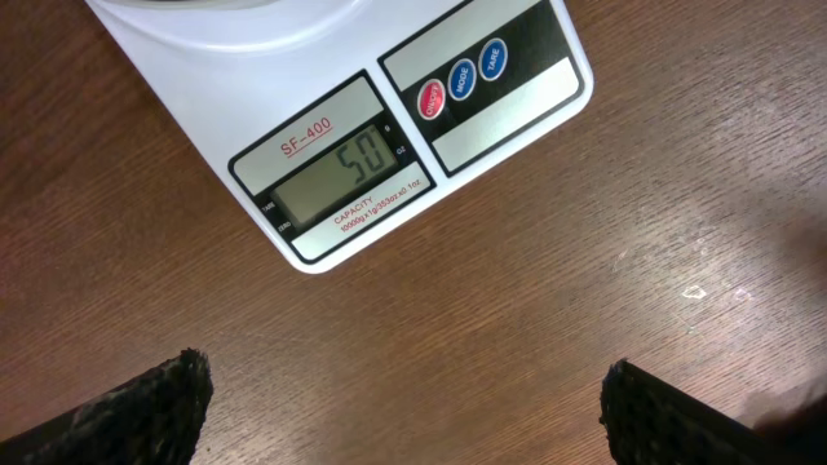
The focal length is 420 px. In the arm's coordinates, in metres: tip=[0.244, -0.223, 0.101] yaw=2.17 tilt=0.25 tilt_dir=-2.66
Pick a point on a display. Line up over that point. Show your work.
Display: at (359, 160)
Going straight down, the gripper lands at: (405, 255)
Offset right in the image ≈ -0.019 m
Offset up in the image ≈ 0.046 m
Image right, in the arm's axes = (cos(yaw), sin(yaw)) = (cos(2.17), sin(2.17)) = (-0.564, 0.826)
Image up, in the arm's axes = (-sin(yaw), cos(yaw)) = (-0.826, -0.564)
Move = offset right × image right + offset up × image up = -0.019 × (-0.564, 0.826) + 0.046 × (-0.826, -0.564) = (-0.027, -0.042) m
New position = tip + move = (0.244, -0.223) + (-0.027, -0.042) = (0.217, -0.265) m
Distance to move = √((-0.027)² + (-0.042)²) = 0.050 m
Lined up before the move (within 0.02 m)? 0.050 ≥ 0.02, so no
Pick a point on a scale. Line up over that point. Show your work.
Scale: at (349, 103)
Going straight down, the gripper lands at: (405, 255)
Offset right in the image ≈ -0.022 m
Offset up in the image ≈ 0.068 m
Image right, in the arm's axes = (cos(yaw), sin(yaw)) = (cos(2.17), sin(2.17)) = (-0.564, 0.826)
Image up, in the arm's axes = (-sin(yaw), cos(yaw)) = (-0.826, -0.564)
Move = offset right × image right + offset up × image up = -0.022 × (-0.564, 0.826) + 0.068 × (-0.826, -0.564) = (-0.044, -0.057) m
New position = tip + move = (0.244, -0.223) + (-0.044, -0.057) = (0.200, -0.280) m
Distance to move = √((-0.044)² + (-0.057)²) = 0.072 m
Lined up before the move (within 0.02 m)? 0.072 ≥ 0.02, so no
